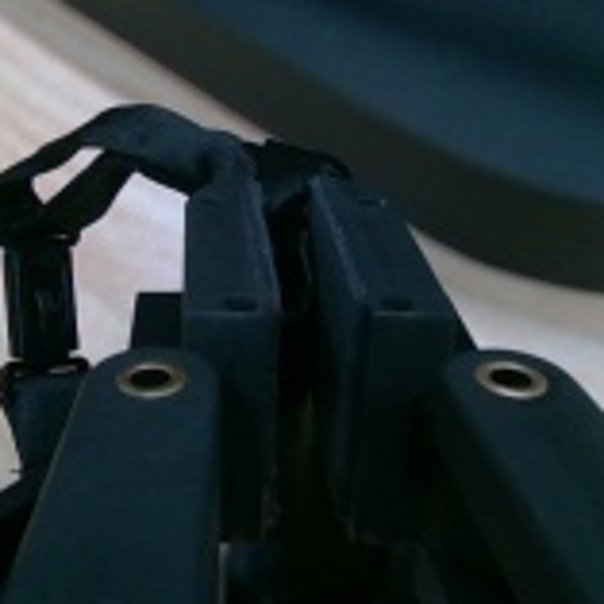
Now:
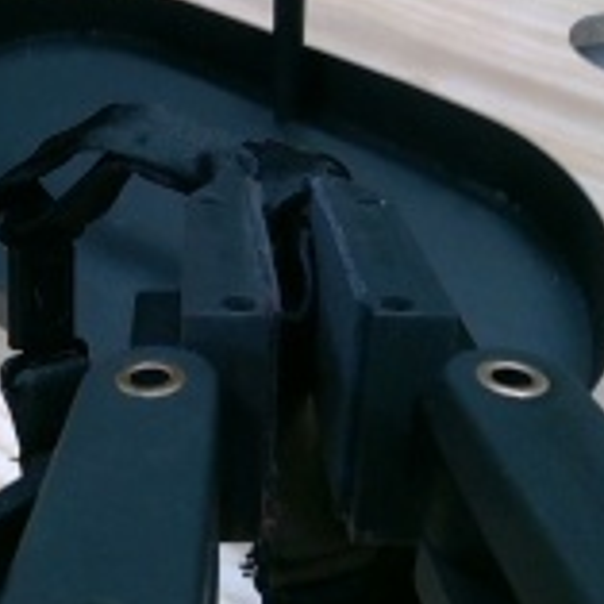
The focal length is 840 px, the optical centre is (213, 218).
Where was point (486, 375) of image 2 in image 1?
on the gripper
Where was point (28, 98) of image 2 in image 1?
out of view
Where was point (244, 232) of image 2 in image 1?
on the gripper
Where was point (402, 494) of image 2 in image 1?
on the gripper
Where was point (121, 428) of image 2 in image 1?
on the gripper
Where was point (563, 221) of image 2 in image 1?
out of view
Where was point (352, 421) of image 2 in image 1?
on the gripper
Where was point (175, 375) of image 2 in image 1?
on the gripper
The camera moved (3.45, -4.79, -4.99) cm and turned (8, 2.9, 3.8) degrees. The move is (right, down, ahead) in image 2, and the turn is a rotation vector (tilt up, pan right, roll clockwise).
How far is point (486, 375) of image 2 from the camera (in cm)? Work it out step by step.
Same point in image 1: it moves with the camera, so can't triangulate
Depth ≈ 7.3 cm
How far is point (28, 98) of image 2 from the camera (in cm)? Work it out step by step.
Same point in image 1: out of view, so can't triangulate
Depth ≈ 36.0 cm
